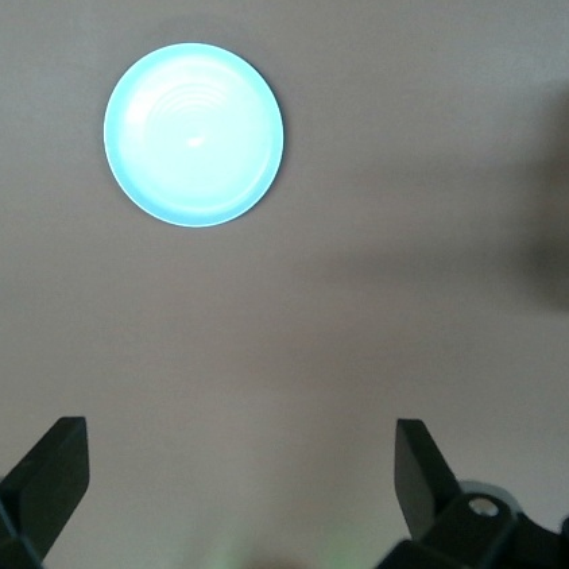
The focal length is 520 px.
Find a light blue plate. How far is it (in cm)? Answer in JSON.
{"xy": [193, 117], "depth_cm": 54.2}
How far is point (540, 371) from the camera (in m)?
0.61
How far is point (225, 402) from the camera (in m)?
0.62
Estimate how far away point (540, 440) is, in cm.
62.7
